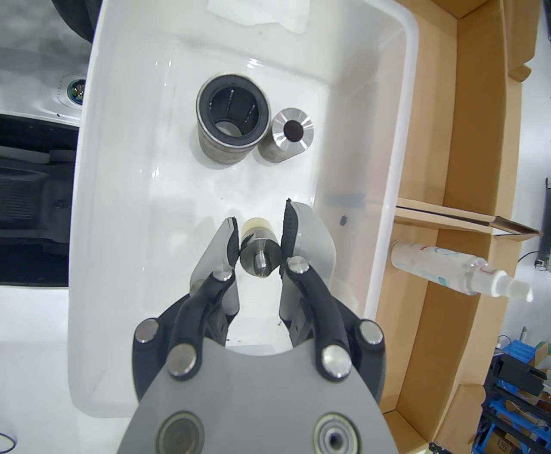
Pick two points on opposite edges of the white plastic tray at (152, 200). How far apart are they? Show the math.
Real size ~ 19.9 cm
Edges: (73, 200), (393, 215)
Apparent size = sqrt((393 - 73)**2 + (215 - 200)**2) = 320 px
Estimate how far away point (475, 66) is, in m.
0.259
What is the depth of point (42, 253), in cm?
43.3
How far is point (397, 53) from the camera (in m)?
0.150
